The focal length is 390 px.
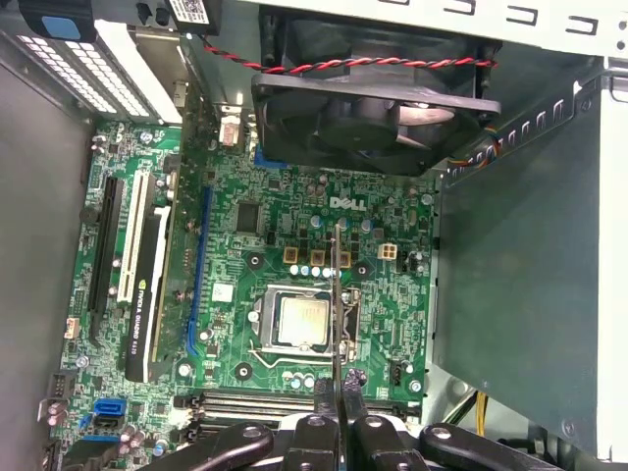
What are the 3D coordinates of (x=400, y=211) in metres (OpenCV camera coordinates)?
(0.063, -0.021, 0.280)

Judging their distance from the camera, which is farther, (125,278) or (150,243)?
(125,278)

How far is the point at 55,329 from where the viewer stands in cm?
24.6

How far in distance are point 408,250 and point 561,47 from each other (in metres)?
0.17

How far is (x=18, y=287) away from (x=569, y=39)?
0.28 m

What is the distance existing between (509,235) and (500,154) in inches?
1.88

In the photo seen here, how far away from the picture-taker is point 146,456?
0.820 feet

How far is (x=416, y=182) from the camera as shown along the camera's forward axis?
283mm

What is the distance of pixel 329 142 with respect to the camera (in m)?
0.19

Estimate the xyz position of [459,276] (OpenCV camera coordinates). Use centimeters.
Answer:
(9.5, 2.3, 25.1)

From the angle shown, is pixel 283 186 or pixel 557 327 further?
pixel 283 186

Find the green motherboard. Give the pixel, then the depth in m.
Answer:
(276, 196), 0.274 m

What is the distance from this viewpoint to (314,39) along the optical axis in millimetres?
139

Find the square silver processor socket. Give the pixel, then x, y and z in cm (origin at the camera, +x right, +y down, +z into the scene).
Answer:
[299, 325], at (-0.9, 5.7, 26.1)

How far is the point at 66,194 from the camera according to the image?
0.809 ft

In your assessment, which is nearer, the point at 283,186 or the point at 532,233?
the point at 532,233

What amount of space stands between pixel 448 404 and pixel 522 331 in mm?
123

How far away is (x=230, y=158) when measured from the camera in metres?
0.27

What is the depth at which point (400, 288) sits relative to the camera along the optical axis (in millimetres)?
274
